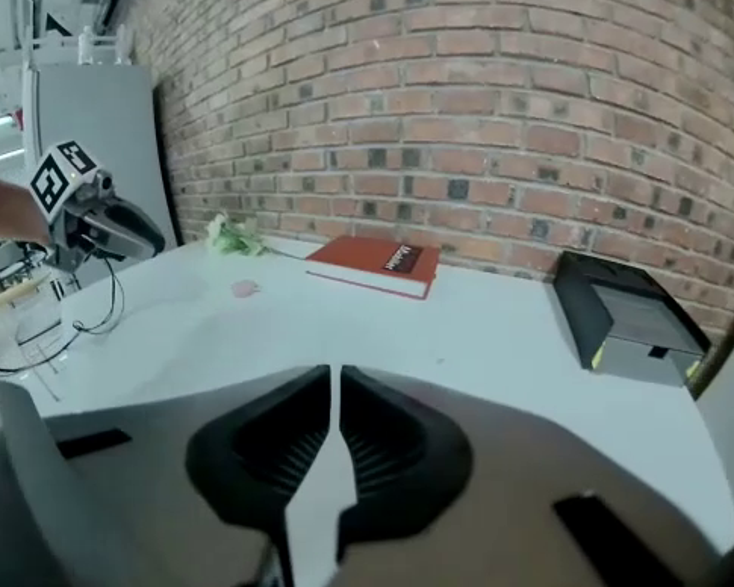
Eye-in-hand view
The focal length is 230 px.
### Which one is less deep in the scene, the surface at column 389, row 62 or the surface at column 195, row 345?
It looks like the surface at column 195, row 345 is nearer.

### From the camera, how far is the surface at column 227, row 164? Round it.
About 24 in from the camera.

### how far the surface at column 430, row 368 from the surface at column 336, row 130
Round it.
I get 20 in.

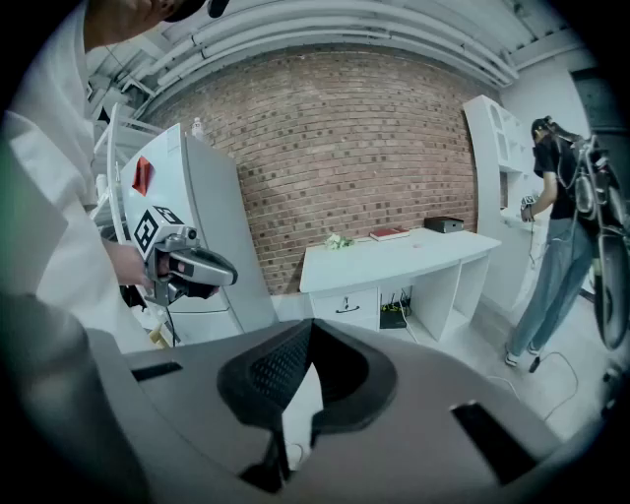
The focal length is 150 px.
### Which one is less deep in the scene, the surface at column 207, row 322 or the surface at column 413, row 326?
It looks like the surface at column 207, row 322 is nearer.

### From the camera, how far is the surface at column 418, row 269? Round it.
About 22 in from the camera.

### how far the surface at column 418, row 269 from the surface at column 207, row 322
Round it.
I get 41 in.

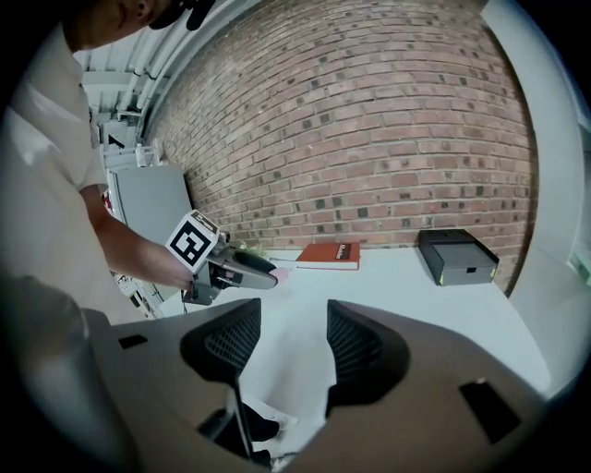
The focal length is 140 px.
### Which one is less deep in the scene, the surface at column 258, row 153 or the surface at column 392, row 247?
It looks like the surface at column 392, row 247 is nearer.

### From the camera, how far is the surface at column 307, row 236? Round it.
About 28 in from the camera.

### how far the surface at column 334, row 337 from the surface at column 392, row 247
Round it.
I get 24 in.

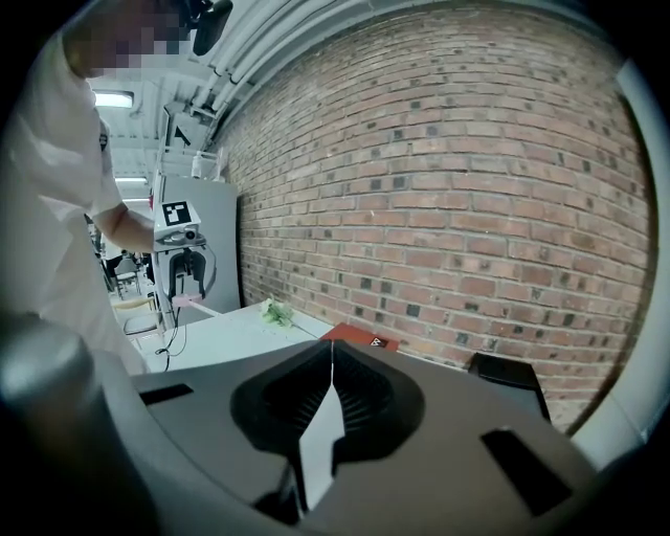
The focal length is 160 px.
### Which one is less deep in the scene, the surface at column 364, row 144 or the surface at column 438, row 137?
It looks like the surface at column 438, row 137 is nearer.

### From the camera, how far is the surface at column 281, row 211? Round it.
About 32 in from the camera.

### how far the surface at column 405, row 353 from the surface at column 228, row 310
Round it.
I get 48 in.

